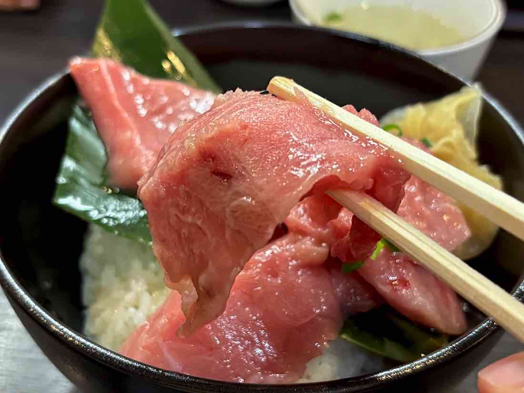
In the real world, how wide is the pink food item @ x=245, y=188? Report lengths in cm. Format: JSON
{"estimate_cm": 5}
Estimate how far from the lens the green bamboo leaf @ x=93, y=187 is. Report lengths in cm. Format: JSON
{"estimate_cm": 25}
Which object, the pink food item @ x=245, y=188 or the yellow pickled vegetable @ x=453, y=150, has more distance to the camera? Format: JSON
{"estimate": "yellow pickled vegetable"}
